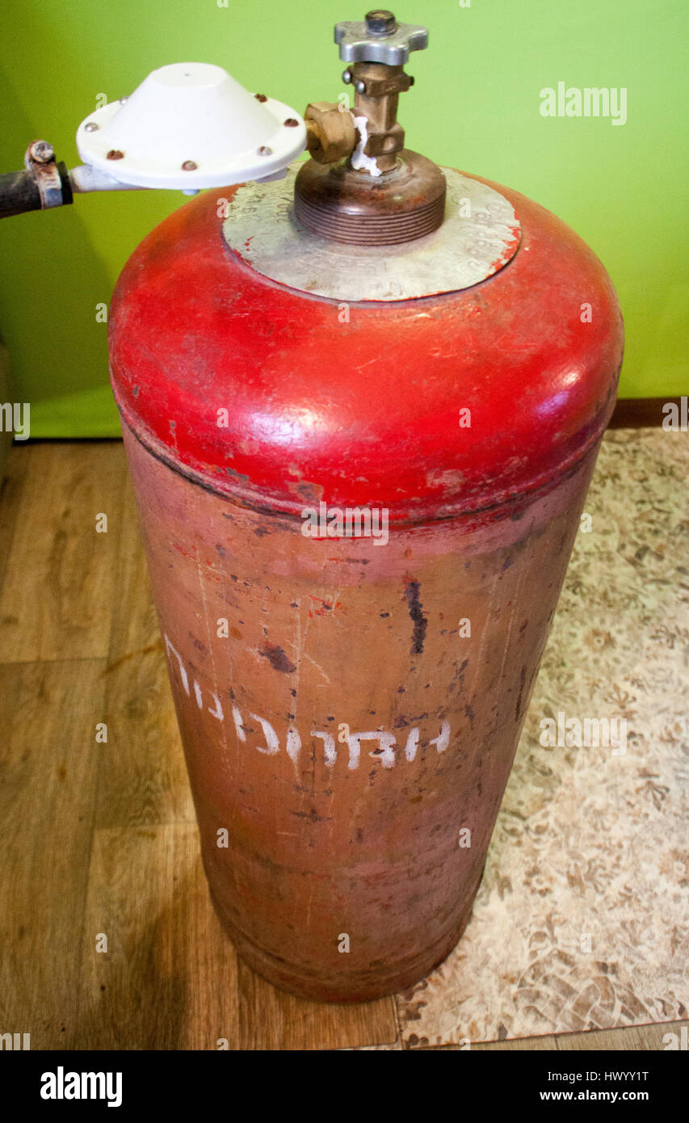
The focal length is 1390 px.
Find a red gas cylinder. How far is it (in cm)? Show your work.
Location: (359, 546)
Edges: (332, 998), (400, 68)
Apparent size = sqrt((400 - 332)^2 + (998 - 68)^2) = 932 px
Physical size ≈ 64.3 cm
Distance = focal length * physical size / apparent size = 1390 * 64.3 / 932 = 95.9 cm
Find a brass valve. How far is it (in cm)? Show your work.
Location: (371, 89)
Edges: (336, 163), (392, 12)
Apparent size = sqrt((392 - 336)^2 + (163 - 12)^2) = 161 px
Physical size ≈ 10.7 cm
Distance = focal length * physical size / apparent size = 1390 * 10.7 / 161 = 92.4 cm
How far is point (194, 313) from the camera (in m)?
0.933
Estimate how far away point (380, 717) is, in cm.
102.3
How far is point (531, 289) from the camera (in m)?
0.949
